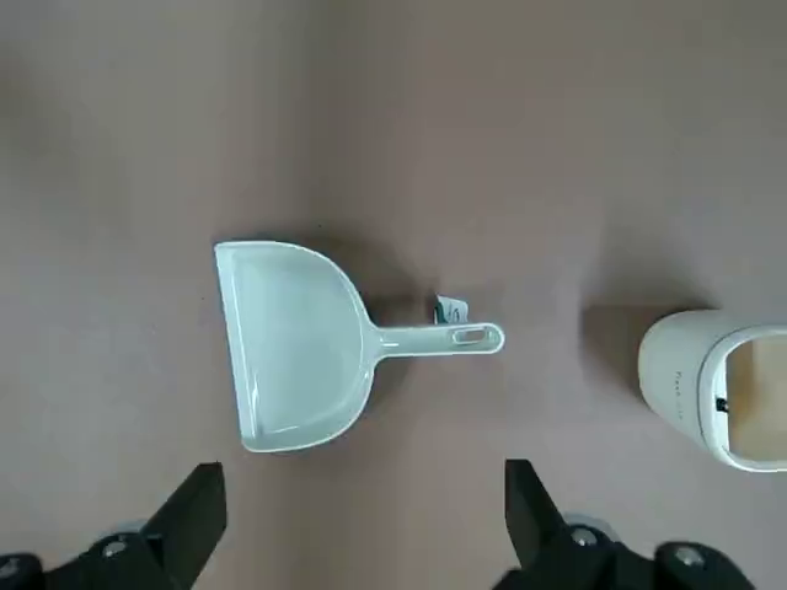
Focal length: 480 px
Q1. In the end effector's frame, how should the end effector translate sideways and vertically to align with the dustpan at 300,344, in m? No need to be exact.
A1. 0.10 metres left; 0.04 metres down

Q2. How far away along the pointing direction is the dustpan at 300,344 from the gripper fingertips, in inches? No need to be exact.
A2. 15 inches

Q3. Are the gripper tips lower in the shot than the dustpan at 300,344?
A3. yes

